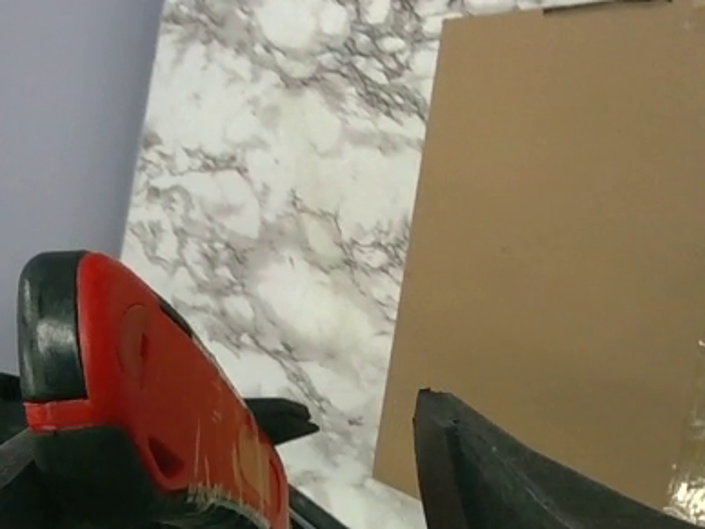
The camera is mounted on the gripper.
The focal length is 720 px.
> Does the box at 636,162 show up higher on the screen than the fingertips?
Yes.
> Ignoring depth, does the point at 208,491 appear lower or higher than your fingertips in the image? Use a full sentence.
In the image, the point at 208,491 appears lower than the fingertips.
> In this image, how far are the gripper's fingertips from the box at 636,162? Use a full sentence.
The box at 636,162 sits 236 millimeters from the gripper's fingertips.
